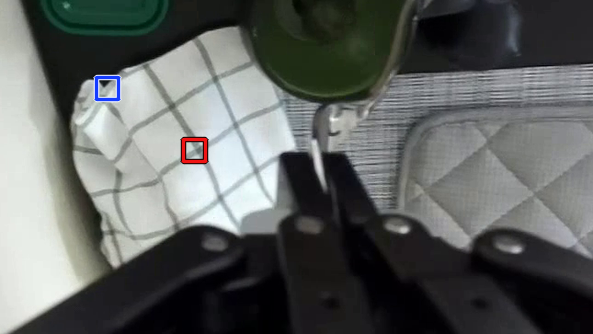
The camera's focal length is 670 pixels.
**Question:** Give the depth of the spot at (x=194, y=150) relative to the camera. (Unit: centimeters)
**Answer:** 43.9 cm

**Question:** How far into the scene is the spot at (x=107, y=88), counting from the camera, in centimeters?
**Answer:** 44.2 cm

